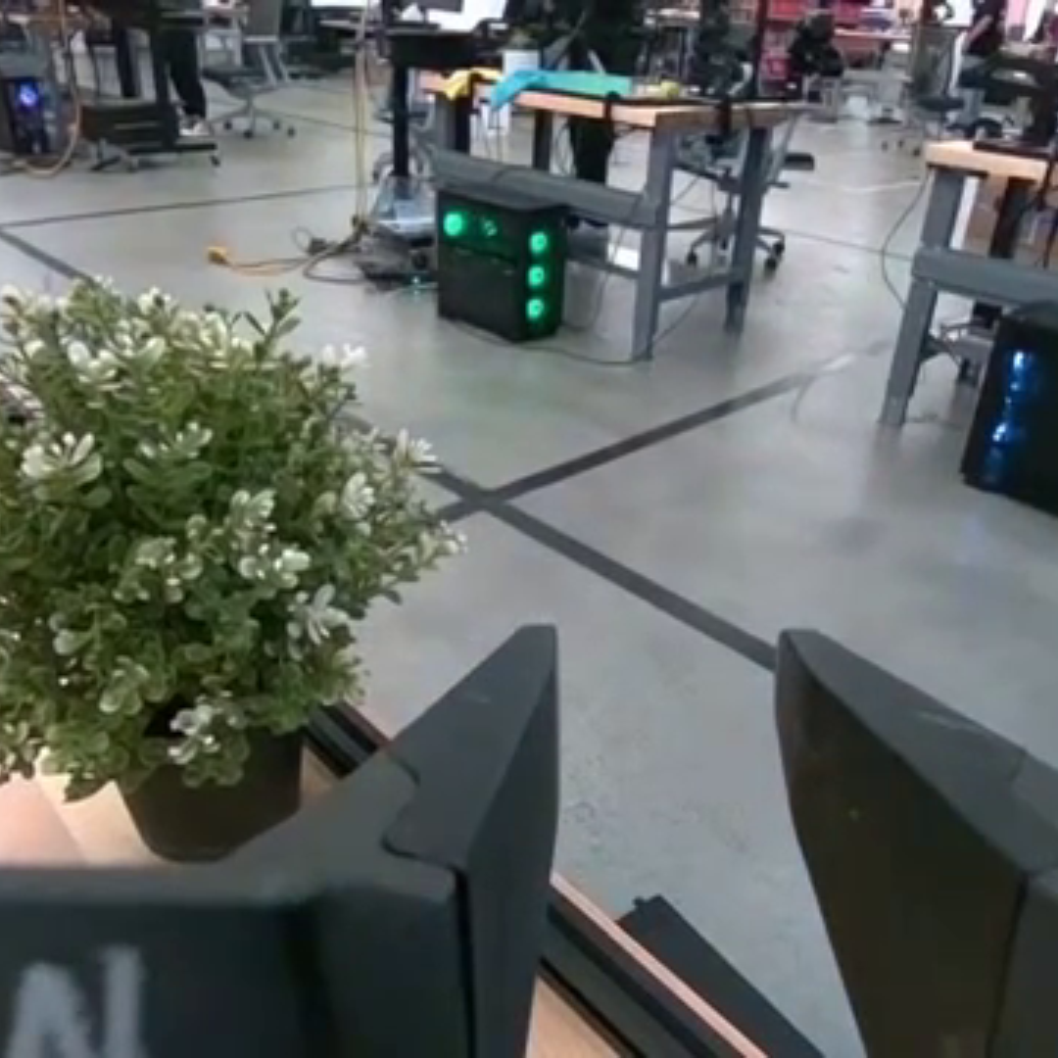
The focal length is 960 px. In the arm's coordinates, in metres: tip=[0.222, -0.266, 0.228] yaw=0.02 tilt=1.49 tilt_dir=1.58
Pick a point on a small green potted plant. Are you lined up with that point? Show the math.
Small green potted plant: pixel (151, 556)
Spot straight below the gripper: below the image
Offset right in the image ≈ -0.119 m
Offset up in the image ≈ 0.146 m
Image right, in the arm's axes = (cos(yaw), sin(yaw)) = (cos(0.02), sin(0.02)) = (1.000, 0.020)
Image up, in the arm's axes = (-sin(yaw), cos(yaw)) = (-0.020, 1.000)
Move = offset right · image right + offset up · image up = -0.119 · (1.000, 0.020) + 0.146 · (-0.020, 1.000) = (-0.122, 0.144) m
New position = tip + move = (0.222, -0.266) + (-0.122, 0.144) = (0.100, -0.122) m
Distance to move = √((-0.122)² + 0.144²) = 0.189 m
Lined up (within 0.02 m)? 0.189 ≥ 0.02, so no
